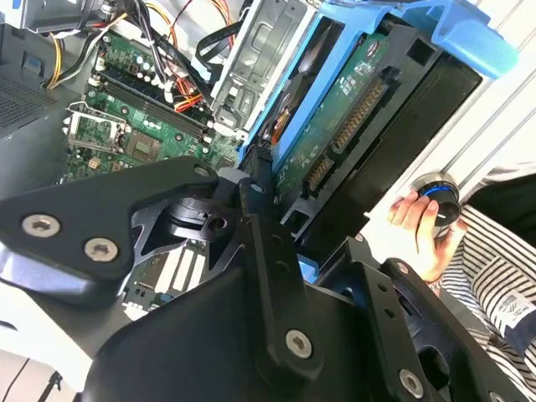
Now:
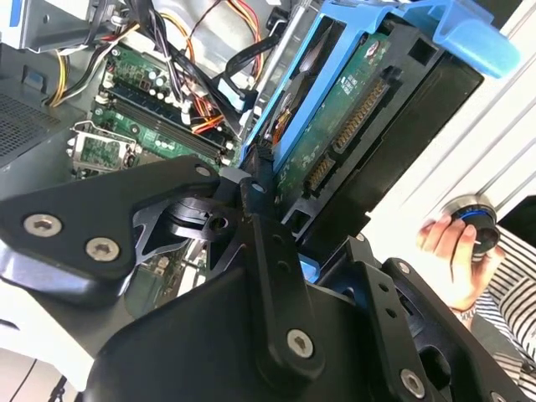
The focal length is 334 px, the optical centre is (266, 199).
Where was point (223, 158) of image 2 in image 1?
[205, 136]
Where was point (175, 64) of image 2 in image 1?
[158, 48]
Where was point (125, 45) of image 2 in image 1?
[115, 33]
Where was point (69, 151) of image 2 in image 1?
[65, 129]
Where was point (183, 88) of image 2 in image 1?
[166, 70]
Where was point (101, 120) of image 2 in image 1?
[94, 101]
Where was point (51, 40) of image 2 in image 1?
[48, 23]
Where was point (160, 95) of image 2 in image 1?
[147, 78]
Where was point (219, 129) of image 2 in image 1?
[201, 109]
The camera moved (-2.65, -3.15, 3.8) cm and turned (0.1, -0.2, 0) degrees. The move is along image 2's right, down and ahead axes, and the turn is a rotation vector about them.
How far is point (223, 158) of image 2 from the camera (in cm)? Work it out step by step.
Same point in image 1: (205, 136)
Lens distortion: small
Without the rotation = (205, 136) rotated by (-0.1, 0.2, 0) degrees = (206, 137)
Disparity in y = 137 - 158 = -21 px
Pixels from centre = 137 - 199 = -62 px
Depth = (focal length * move down - pixels from centre * move ahead) / disparity = (334 * (-3.15) - (-62) * 3.8) / (-21) = (-1052.1 - (-235.6)) / (-21) = -816.5 / (-21) = 38.9 cm
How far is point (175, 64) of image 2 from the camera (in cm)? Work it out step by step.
Same point in image 1: (158, 48)
Lens distortion: small
Without the rotation = (158, 48) rotated by (-0.1, 0.2, 0) degrees = (159, 49)
Disparity in x = 159 - 175 = -16 px
Pixels from centre = 159 - 266 = -107 px
Depth = (focal length * move right - pixels from centre * move ahead) / disparity = (334 * (-2.65) - (-107) * 3.8) / (-16) = (-885.1 - (-406.6)) / (-16) = -478.5 / (-16) = 29.9 cm
